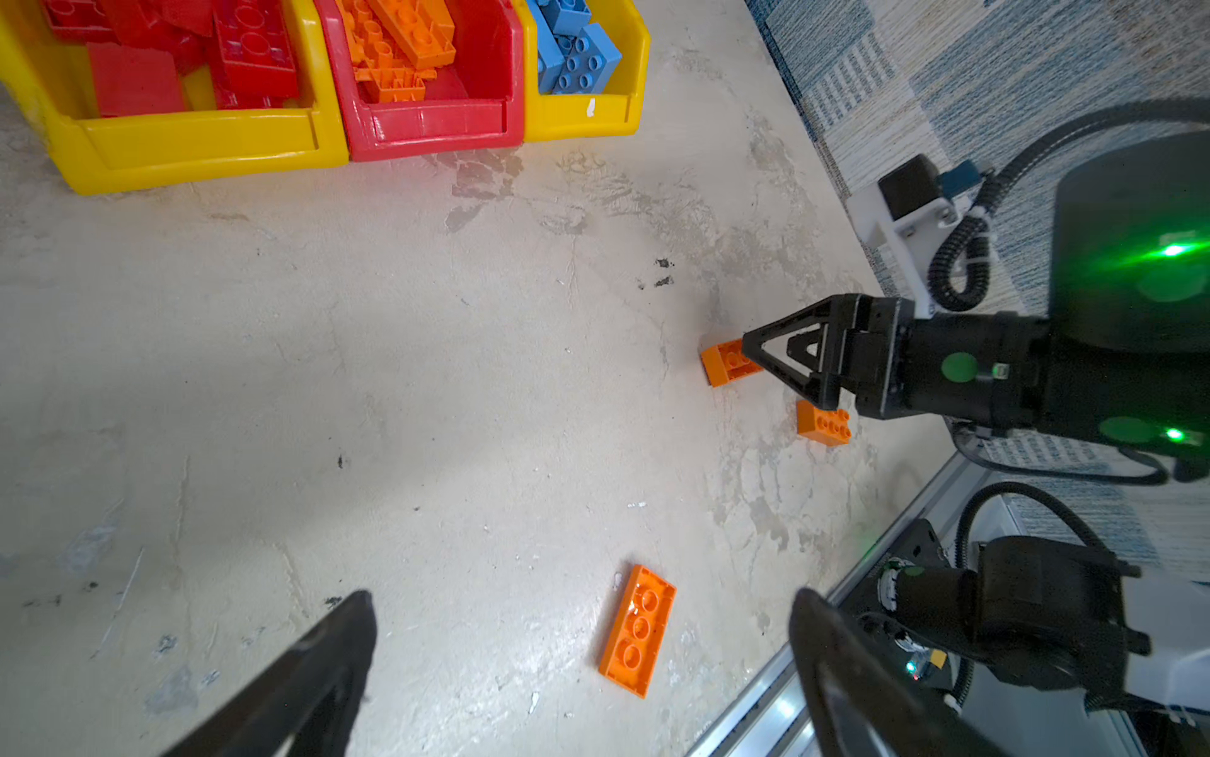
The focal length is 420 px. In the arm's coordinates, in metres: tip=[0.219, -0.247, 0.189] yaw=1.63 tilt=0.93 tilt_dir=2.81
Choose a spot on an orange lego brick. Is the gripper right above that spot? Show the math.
Orange lego brick: pixel (636, 637)
Spot straight below the gripper: (446, 566)
Gap right in the picture ≈ 0.119 m
Gap up in the picture ≈ -0.040 m
Picture right, in the arm's axes = (cos(yaw), sin(yaw)) = (cos(1.63), sin(1.63)) = (-0.059, 0.998)
Picture up, in the arm's axes = (-sin(yaw), cos(yaw)) = (-0.998, -0.059)
Move = gap right · picture right + gap up · picture up = 0.119 · (-0.059, 0.998) + (-0.040) · (-0.998, -0.059) = (0.033, 0.121) m
New position = tip + move = (0.219, -0.247) + (0.033, 0.121) = (0.252, -0.126) m
Length of the move = √(0.033² + 0.121²) = 0.125 m
Lined up (within 0.02 m)? 0.125 ≥ 0.02, so no
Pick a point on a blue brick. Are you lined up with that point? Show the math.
Blue brick: pixel (594, 56)
Spot straight below the gripper: (446, 566)
Gap right in the picture ≈ 0.059 m
Gap up in the picture ≈ 0.335 m
Picture right, in the arm's axes = (cos(yaw), sin(yaw)) = (cos(1.63), sin(1.63)) = (-0.059, 0.998)
Picture up, in the arm's axes = (-sin(yaw), cos(yaw)) = (-0.998, -0.059)
Move = gap right · picture right + gap up · picture up = 0.059 · (-0.059, 0.998) + 0.335 · (-0.998, -0.059) = (-0.338, 0.039) m
New position = tip + move = (0.219, -0.247) + (-0.338, 0.039) = (-0.119, -0.208) m
Length of the move = √((-0.338)² + 0.039²) = 0.340 m
Lined up (within 0.02 m)? 0.340 ≥ 0.02, so no
